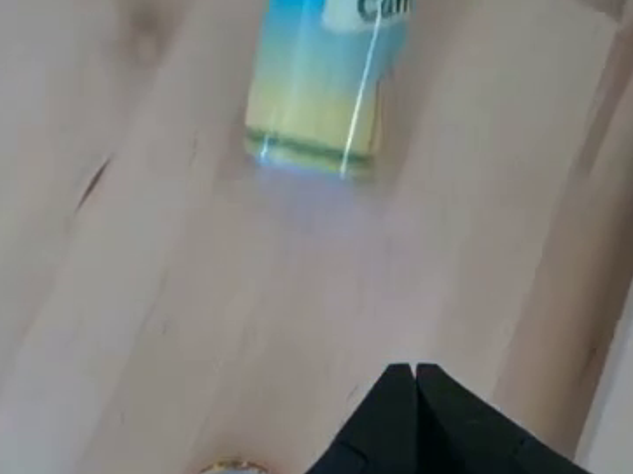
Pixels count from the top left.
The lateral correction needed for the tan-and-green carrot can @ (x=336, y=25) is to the left.
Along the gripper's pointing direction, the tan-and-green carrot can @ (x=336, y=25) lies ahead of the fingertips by 18 centimeters.
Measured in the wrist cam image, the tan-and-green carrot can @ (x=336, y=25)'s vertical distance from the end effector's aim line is 8 centimeters up.
